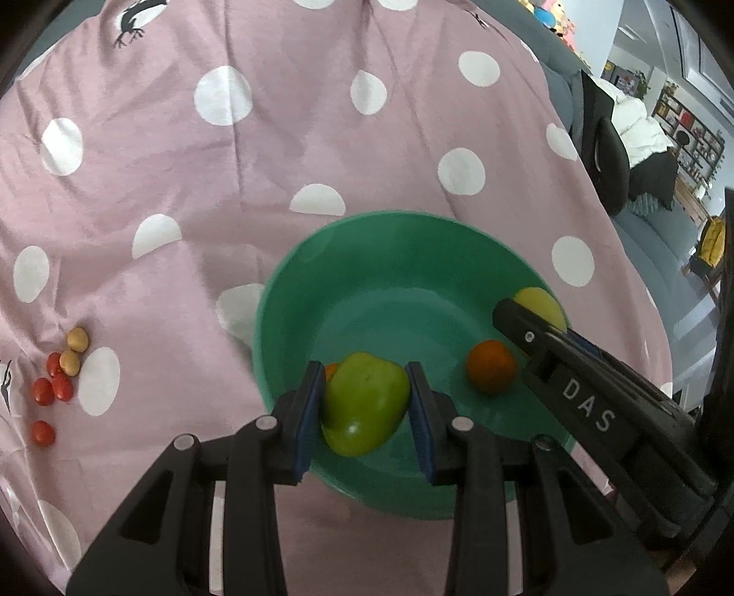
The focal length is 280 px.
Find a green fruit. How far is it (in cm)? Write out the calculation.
Pixel: (368, 394)
Edge pixels: (325, 393), (400, 421)
Span in pixels = sqrt((400 - 325)**2 + (421 - 393)**2) = 80 px
Actual span ~ 3.0 cm
Distance = focal length * actual span / span in pixels = 280 * 3.0 / 80 = 10.5 cm
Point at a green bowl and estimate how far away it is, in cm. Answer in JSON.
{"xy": [401, 286], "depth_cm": 24.9}
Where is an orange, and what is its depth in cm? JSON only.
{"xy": [490, 363], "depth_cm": 18.9}
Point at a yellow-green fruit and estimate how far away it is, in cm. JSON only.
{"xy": [533, 299], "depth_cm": 13.8}
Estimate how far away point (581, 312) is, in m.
0.280
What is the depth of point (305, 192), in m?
0.326
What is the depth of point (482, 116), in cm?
30.8
